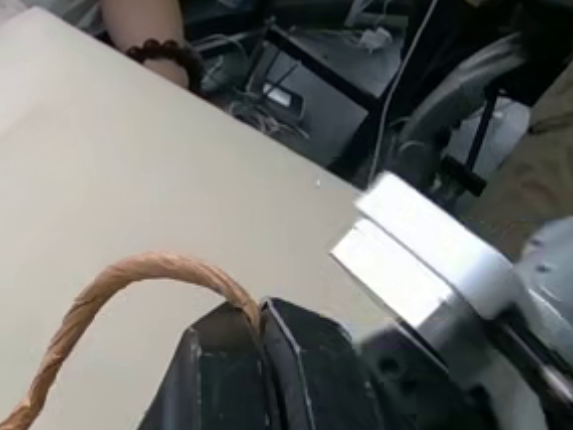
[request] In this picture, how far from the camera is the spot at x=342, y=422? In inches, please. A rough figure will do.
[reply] Roughly 3 in from the viewpoint.
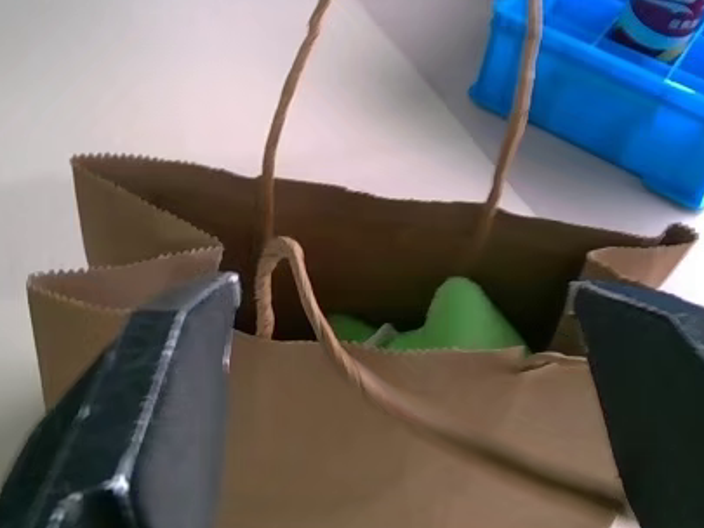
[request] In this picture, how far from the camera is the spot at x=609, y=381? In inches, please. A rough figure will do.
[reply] Roughly 4 in from the viewpoint.
